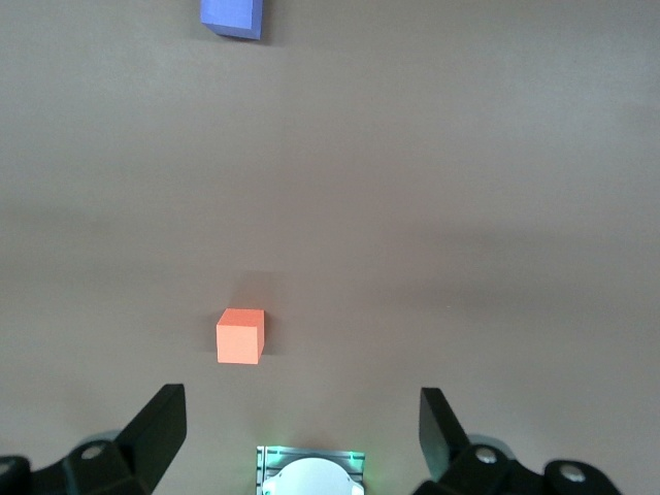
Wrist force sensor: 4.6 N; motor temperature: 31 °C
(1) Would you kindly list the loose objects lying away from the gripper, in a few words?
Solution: An orange block and a blue block.
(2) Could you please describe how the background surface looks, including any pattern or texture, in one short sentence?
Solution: It is a plain grey surface with soft, slightly darker smudgy patches and no clear pattern.
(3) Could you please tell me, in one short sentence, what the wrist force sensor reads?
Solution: The wrist force sensor reads 4.6 N.
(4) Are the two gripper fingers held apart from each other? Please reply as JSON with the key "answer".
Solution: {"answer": "yes"}
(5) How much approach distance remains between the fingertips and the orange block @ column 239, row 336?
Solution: Roughly 414 mm.
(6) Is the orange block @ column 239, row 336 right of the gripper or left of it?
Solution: Confirmed: left.
